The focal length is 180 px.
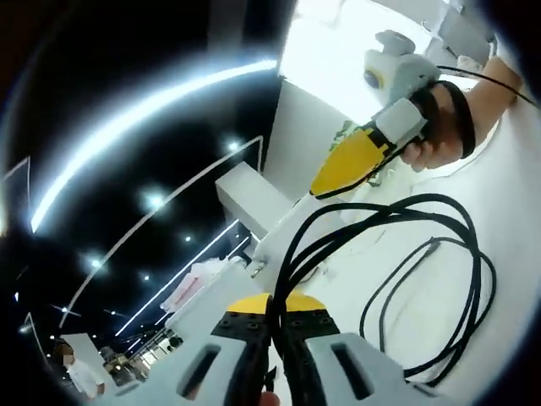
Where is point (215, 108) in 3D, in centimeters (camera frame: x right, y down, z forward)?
(-90.3, -145.2, 226.2)

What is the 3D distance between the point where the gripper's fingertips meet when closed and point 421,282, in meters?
0.192

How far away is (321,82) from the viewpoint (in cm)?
215.5

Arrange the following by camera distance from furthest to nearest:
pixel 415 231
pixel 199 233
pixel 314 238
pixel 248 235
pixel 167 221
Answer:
pixel 248 235
pixel 199 233
pixel 167 221
pixel 314 238
pixel 415 231

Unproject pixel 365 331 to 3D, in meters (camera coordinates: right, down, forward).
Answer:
(0.121, 0.170, 0.175)

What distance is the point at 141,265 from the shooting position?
298.4 centimetres

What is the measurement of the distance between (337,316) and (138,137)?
8.176ft

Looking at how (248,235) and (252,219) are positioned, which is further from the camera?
(248,235)

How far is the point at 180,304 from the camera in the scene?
23.18 inches

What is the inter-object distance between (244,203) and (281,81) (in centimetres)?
233.7

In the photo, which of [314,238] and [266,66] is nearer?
[314,238]

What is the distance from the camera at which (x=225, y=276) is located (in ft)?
2.017

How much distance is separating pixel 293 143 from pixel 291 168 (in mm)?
666

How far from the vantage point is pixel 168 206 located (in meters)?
2.862

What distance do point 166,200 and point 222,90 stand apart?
6.161 ft

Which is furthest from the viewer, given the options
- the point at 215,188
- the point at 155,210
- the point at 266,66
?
the point at 215,188

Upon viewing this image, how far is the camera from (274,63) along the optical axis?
78.22 inches

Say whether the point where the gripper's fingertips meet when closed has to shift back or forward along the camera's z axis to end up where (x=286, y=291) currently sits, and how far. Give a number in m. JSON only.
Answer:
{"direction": "back", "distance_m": 0.027}

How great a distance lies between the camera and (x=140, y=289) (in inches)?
128.41

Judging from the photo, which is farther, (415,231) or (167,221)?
(167,221)

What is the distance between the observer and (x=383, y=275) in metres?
0.250

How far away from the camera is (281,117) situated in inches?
124.35

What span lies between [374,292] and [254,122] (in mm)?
3376

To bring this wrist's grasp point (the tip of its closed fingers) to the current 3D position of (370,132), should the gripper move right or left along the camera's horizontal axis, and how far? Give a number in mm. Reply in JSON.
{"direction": "right", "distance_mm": 67}

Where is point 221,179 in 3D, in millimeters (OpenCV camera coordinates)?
(-1059, -505, 3262)

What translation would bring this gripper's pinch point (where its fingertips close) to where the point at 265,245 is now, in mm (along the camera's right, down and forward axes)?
(-42, 100, 547)

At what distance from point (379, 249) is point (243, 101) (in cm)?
292.4
